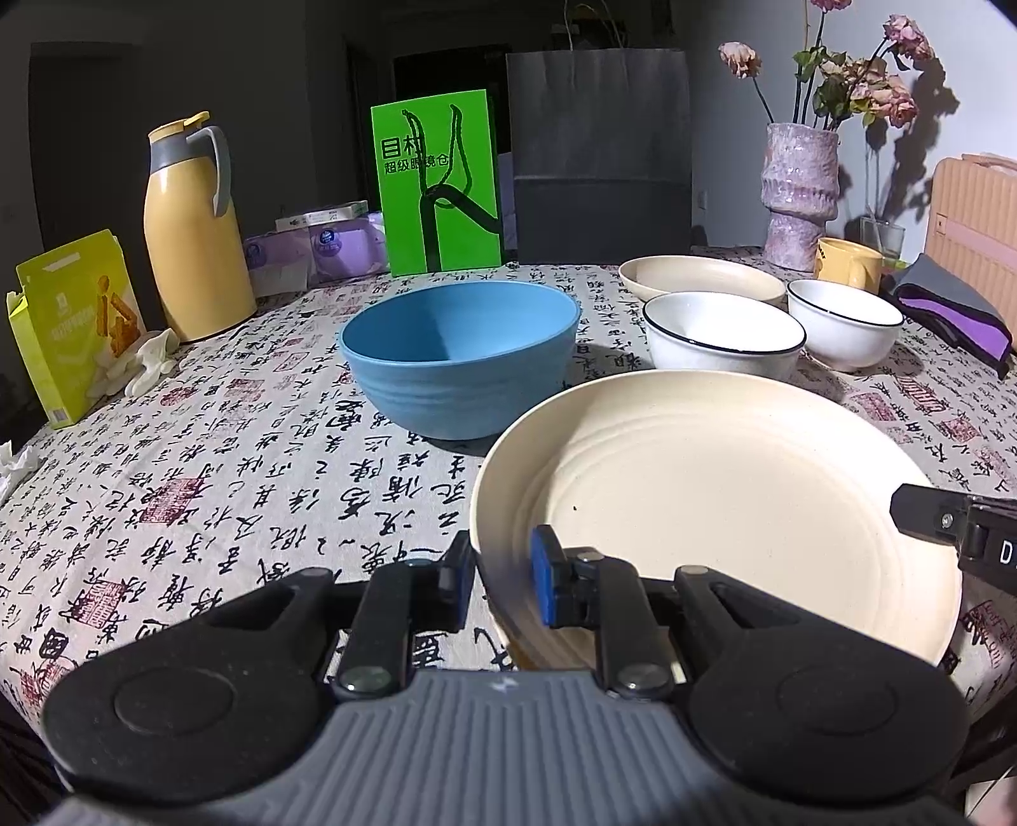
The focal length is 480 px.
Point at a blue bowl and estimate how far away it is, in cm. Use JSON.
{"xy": [453, 363], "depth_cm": 22.8}
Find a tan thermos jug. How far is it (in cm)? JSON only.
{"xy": [192, 236], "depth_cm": 49.1}
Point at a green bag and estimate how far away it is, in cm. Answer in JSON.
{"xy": [432, 144], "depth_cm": 59.8}
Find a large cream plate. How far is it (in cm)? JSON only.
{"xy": [750, 477], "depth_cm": 20.6}
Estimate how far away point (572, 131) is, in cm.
57.4
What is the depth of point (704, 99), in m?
1.576
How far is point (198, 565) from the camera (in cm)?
21.4
